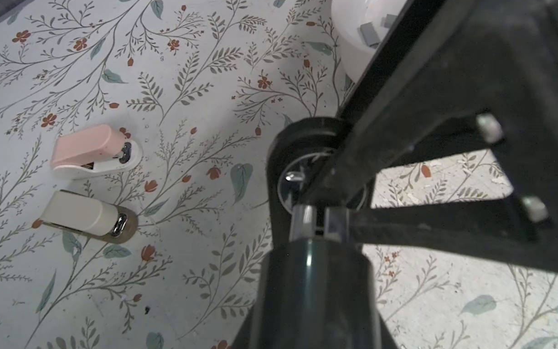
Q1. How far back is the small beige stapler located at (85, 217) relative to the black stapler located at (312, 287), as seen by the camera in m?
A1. Approx. 0.167 metres

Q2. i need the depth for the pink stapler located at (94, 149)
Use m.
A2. Approx. 0.260 metres

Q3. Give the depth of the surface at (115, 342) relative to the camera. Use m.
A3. Approx. 0.248 metres

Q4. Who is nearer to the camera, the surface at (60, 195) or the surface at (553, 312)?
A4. The surface at (553, 312)

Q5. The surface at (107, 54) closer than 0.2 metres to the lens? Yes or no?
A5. No

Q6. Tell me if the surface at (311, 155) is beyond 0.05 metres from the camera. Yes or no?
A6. Yes

